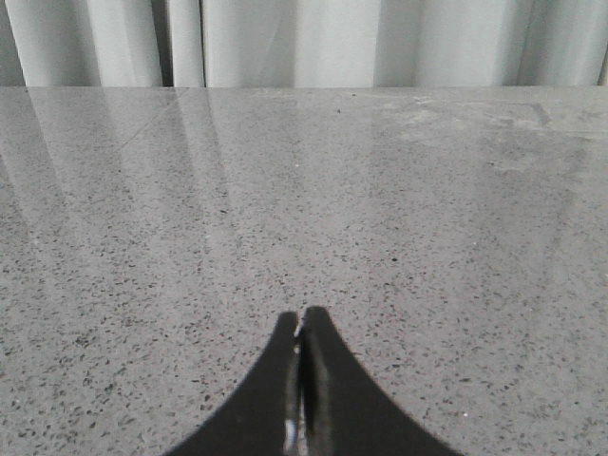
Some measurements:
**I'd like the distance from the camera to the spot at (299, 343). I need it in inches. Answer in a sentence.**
The spot at (299, 343) sits 3.7 in from the camera.

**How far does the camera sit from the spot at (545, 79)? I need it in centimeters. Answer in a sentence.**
From where the picture was taken, the spot at (545, 79) is about 64.4 cm away.

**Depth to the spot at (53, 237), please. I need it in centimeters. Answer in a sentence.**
In this image, the depth of the spot at (53, 237) is roughly 30.1 cm.

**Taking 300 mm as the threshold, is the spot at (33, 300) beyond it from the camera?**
No.

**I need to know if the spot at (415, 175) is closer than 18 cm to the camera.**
No.

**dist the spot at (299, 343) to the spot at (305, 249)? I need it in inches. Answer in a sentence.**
The Euclidean distance from the spot at (299, 343) to the spot at (305, 249) measures 7.5 in.

